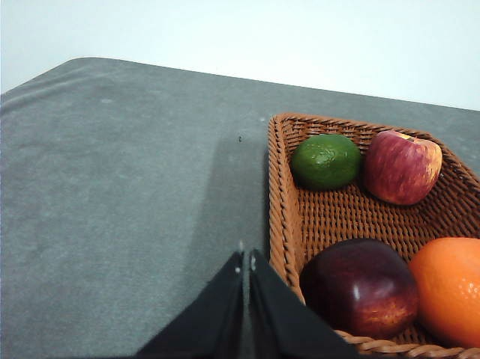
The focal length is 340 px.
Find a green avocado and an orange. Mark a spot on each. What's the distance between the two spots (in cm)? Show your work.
Green avocado: at (326, 160), depth ≈ 33.4 cm
Orange: at (449, 288), depth ≈ 20.3 cm
Difference in the image plane ≈ 9.4 cm
Depth difference = 33.4 − 20.3 = 13.1 cm
Distance = √(difference in the image plane² + depth difference²) = √(9.4² + 13.1²) = 16.1 cm
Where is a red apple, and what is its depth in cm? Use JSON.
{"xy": [403, 167], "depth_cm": 32.4}
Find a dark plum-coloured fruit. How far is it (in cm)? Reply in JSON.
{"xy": [362, 288], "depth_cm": 19.0}
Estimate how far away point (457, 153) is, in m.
0.528
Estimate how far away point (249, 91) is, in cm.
66.3
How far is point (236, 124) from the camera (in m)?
0.518
